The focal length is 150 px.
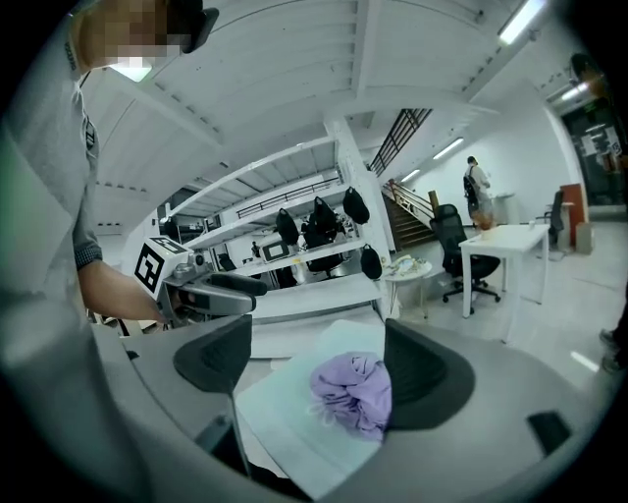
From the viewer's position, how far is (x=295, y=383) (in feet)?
1.329

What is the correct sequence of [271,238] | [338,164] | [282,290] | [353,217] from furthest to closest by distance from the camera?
[282,290] > [338,164] > [271,238] > [353,217]

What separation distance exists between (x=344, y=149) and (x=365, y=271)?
2.948ft

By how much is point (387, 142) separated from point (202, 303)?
6029 millimetres

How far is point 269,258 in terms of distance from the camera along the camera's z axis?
1290 mm

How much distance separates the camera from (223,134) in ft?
4.989

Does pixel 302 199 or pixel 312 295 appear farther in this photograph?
pixel 312 295

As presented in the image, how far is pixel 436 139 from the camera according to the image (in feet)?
8.950

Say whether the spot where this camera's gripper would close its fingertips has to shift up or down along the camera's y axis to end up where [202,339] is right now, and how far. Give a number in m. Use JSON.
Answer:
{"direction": "up", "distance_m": 0.017}

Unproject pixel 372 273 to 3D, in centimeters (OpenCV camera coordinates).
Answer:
(39.1, 17.2, 97.8)

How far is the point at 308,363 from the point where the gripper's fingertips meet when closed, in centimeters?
55.4

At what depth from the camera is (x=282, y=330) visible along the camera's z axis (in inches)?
64.24

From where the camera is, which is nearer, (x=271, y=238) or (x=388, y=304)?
(x=388, y=304)

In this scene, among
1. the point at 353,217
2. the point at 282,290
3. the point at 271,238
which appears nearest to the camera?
the point at 353,217

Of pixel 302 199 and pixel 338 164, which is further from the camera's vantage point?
pixel 338 164

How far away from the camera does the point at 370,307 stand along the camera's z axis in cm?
160.6

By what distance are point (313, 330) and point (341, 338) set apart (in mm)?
1028

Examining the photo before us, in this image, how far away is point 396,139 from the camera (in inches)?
141.57

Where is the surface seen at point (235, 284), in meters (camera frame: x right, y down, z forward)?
(-0.131, 0.059, 0.223)

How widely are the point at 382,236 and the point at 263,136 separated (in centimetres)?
186.3

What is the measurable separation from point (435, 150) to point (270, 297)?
5681 millimetres

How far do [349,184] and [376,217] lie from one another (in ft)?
1.909

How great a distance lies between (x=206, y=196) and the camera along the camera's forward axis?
4.082 feet

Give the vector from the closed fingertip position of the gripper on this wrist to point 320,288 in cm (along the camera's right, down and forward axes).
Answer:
(5.4, 35.1, 137.0)

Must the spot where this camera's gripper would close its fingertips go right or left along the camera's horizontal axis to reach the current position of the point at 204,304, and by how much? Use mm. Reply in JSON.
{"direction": "left", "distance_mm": 135}

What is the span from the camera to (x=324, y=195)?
3.298 ft

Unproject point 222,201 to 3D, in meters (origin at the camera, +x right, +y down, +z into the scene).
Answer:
(-1.085, -0.542, 1.512)
